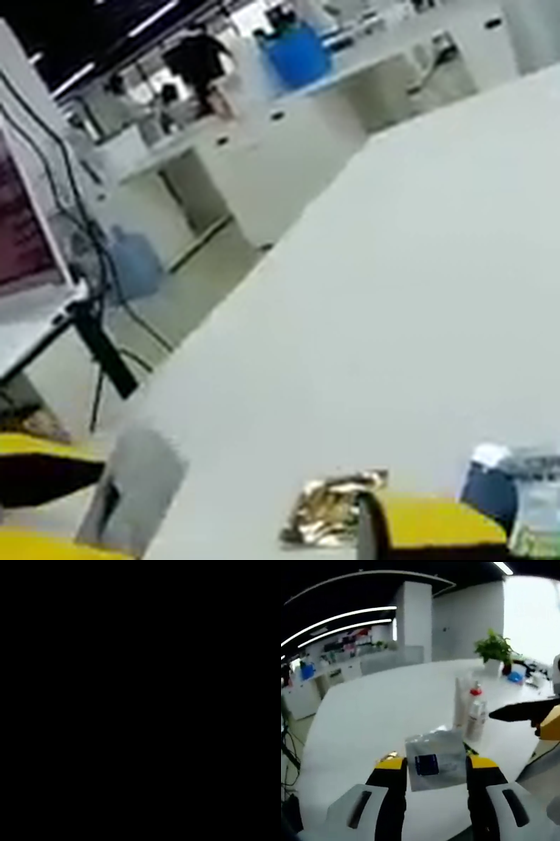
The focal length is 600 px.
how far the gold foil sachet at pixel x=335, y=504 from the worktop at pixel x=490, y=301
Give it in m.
0.225 meters.
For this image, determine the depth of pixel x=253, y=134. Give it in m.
2.936 meters.
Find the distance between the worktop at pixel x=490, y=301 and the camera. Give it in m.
0.495 meters.
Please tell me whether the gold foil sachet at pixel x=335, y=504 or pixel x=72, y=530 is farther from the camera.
Pixel x=72, y=530.
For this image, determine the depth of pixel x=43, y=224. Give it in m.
0.632 meters.
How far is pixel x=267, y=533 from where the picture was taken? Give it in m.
0.380 meters.
